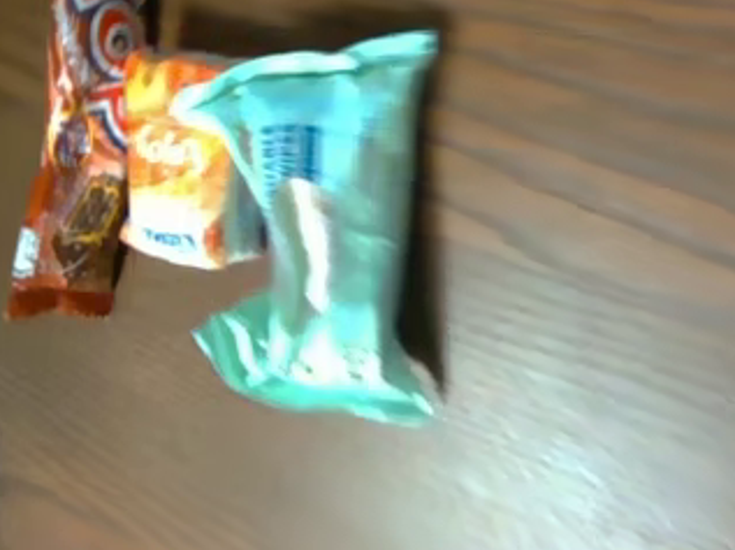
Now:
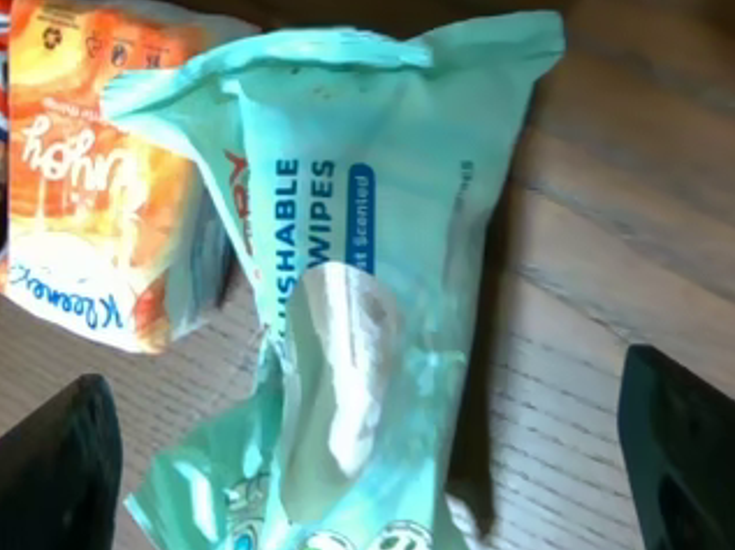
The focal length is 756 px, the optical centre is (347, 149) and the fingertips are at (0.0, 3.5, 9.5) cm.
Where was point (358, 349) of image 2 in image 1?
[318, 234]
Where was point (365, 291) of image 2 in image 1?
[315, 196]
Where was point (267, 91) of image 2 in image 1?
[260, 91]
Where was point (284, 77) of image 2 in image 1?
[269, 83]
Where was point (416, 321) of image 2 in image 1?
[348, 214]
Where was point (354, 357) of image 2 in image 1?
[316, 240]
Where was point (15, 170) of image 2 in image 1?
[132, 160]
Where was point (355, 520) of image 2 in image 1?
[324, 338]
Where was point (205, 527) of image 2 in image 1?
[246, 362]
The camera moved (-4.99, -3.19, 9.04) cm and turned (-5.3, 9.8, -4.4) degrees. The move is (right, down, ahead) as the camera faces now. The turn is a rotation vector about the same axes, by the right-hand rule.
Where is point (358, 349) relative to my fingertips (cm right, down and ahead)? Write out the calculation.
In image 1: (318, 234)
Lens distortion: small
Without the rotation = (318, 234) rotated by (5.3, -9.8, 4.4) degrees = (183, 157)
Disparity in y = 157 - 349 = -192 px
Pixels from centre = 157 - 149 = 8 px
Depth = (focal length * move down - pixels from centre * move ahead) / disparity = (756 * (-3.19) - 8 * 9.04) / (-192) = (-2411.64 - 72.32) / (-192) = -2483.96 / (-192) = 12.9 cm
Right of the camera = (x - centre x) * depth / focal length = (358 - 347) * 12.9 / 756 = 0.2 cm
Down from the camera = (y - centre y) * depth / focal length = (349 - 149) * 12.9 / 756 = 3.4 cm
From the fingertips = (right, down, depth) - fingertips = (0.2, 3.4, 12.9) - (0.0, 3.5, 9.5) = (0.2, -0.1, 3.4) cm
Would closing now pinch that exact spot? no
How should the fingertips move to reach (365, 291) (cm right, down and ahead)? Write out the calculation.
In image 1: (315, 196)
Lens distortion: small
Without the rotation = (315, 196) rotated by (5.3, -9.8, 4.4) degrees = (182, 118)
Disparity in x = 182 - 365 = -183 px
Pixels from centre = 182 - 347 = -165 px
Depth = (focal length * move right - pixels from centre * move ahead) / disparity = (756 * (-4.99) - (-165) * 9.04) / (-183) = (-3772.44 - (-1491.6)) / (-183) = -2280.84 / (-183) = 12.5 cm
Right of the camera = (x - centre x) * depth / focal length = (365 - 347) * 12.5 / 756 = 0.3 cm
Down from the camera = (y - centre y) * depth / focal length = (291 - 149) * 12.5 / 756 = 2.3 cm
From the fingertips = (right, down, depth) - fingertips = (0.3, 2.3, 12.5) - (0.0, 3.5, 9.5) = (0.3, -1.2, 3.0) cm
Would closing now pinch that exact spot? no
